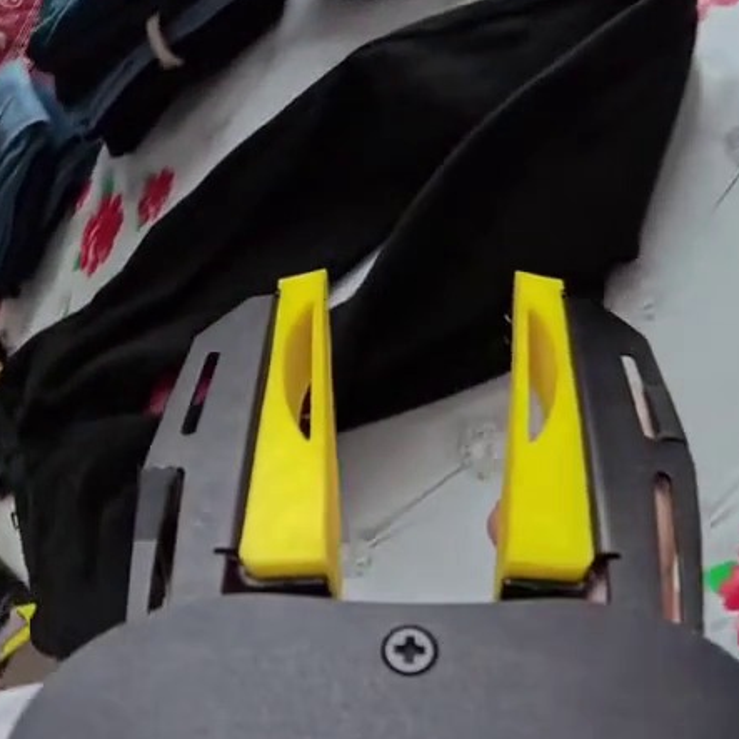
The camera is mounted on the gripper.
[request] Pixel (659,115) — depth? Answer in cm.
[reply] 24.5
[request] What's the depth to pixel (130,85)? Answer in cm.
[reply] 57.6
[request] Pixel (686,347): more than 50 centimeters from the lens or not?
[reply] no
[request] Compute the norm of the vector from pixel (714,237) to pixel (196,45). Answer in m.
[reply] 0.681
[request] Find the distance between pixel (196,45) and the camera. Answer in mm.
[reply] 544
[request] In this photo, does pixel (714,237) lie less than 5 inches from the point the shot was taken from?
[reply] no
